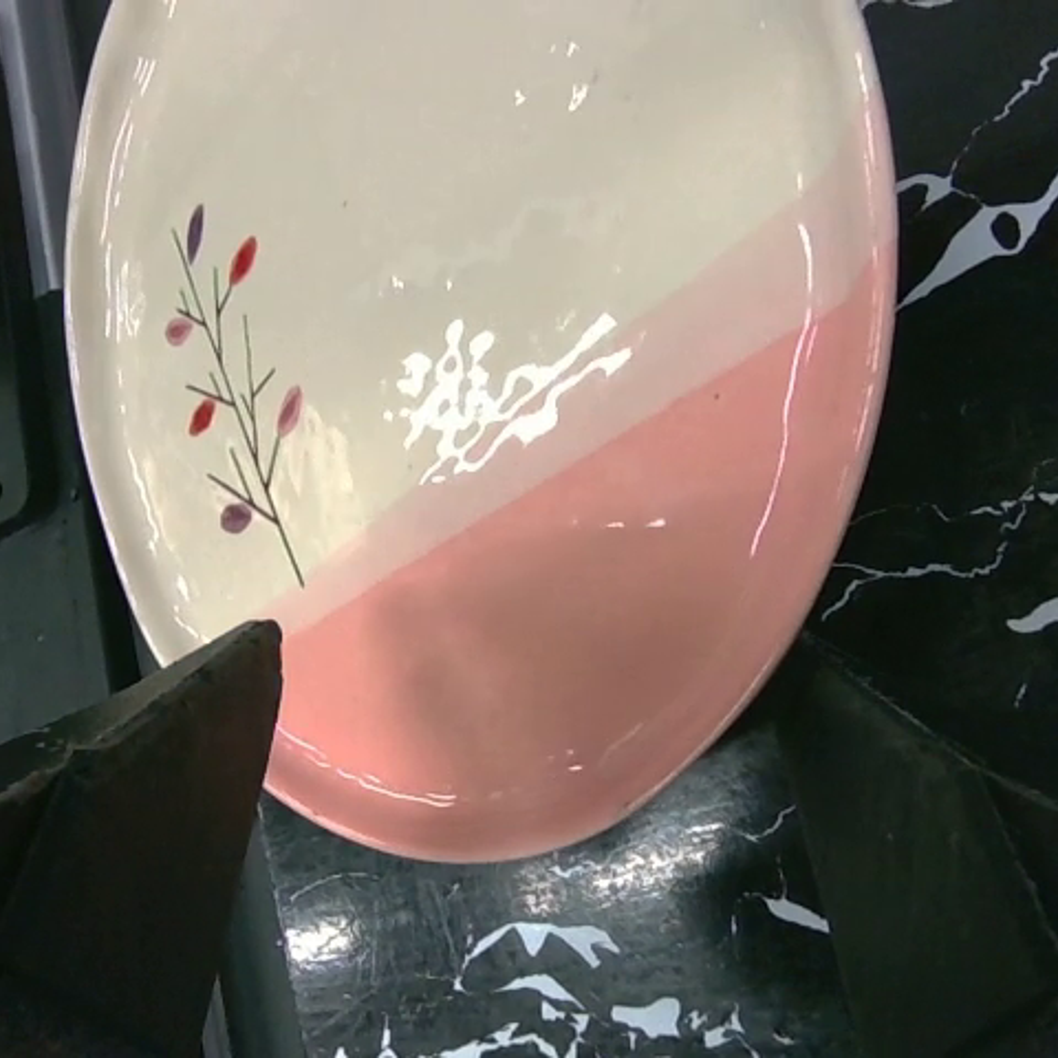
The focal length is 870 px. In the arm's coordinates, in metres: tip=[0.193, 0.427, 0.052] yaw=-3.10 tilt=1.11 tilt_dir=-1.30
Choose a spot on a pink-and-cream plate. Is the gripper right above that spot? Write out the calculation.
Pink-and-cream plate: pixel (483, 309)
Going straight down, the gripper lands at: (544, 654)
Gap right in the image: about -0.009 m
Gap up in the image: about 0.066 m
Image right, in the arm's axes = (cos(yaw), sin(yaw)) = (cos(-3.10), sin(-3.10)) = (-0.999, -0.042)
Image up, in the arm's axes = (-sin(yaw), cos(yaw)) = (0.042, -0.999)
Move = gap right * image right + gap up * image up = -0.009 * (-0.999, -0.042) + 0.066 * (0.042, -0.999) = (0.012, -0.066) m
New position = tip + move = (0.193, 0.427) + (0.012, -0.066) = (0.205, 0.361) m
Distance to move = sqrt(0.012^2 + (-0.066)^2) = 0.067 m
Lined up (within 0.02 m)? 0.067 >= 0.02, so no
